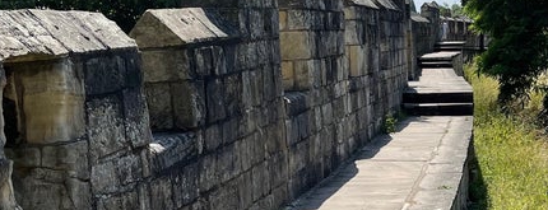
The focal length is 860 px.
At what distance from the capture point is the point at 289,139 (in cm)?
650

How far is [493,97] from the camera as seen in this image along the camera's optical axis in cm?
1895

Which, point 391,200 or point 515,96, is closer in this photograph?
point 391,200

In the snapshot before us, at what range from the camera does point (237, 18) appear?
5.50 metres

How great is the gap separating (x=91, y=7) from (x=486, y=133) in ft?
19.3

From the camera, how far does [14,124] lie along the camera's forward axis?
3549mm

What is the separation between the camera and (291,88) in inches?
285

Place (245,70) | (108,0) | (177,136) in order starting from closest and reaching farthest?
(177,136)
(245,70)
(108,0)

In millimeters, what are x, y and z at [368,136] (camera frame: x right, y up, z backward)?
(1098, -368, -9846)

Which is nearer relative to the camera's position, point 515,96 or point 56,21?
point 56,21

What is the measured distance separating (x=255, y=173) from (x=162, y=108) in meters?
1.14

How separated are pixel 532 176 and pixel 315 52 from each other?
3.14 metres

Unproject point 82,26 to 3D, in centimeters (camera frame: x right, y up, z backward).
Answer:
(-82, 34, -376)

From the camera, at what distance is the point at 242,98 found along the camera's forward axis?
549cm

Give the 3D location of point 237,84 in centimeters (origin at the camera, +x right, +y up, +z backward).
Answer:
(-23, 13, -540)

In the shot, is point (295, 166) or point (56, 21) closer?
point (56, 21)

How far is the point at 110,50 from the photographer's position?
3.77 m

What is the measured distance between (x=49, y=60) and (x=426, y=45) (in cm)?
2055

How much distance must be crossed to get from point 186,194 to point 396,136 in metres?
5.96

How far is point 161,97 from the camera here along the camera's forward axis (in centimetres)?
475

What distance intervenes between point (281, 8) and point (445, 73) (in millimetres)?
11049

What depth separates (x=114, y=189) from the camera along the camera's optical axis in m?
3.81

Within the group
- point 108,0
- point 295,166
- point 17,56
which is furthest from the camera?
point 108,0
